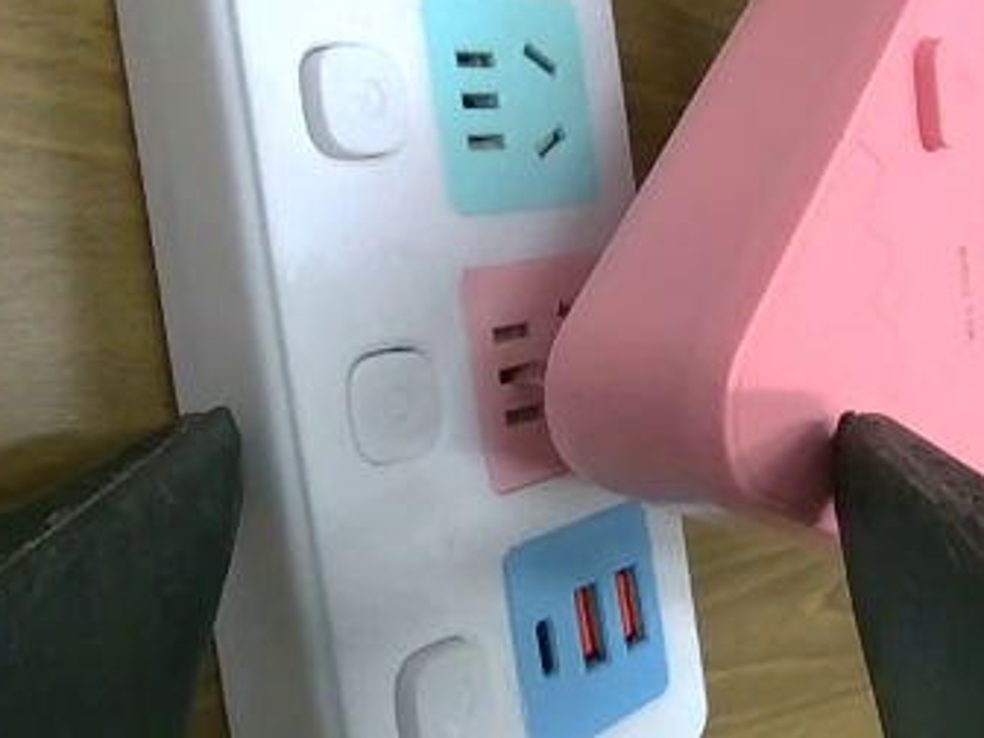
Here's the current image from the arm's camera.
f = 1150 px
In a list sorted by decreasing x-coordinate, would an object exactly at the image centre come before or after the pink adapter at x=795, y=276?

after

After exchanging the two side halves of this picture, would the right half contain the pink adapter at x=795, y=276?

no

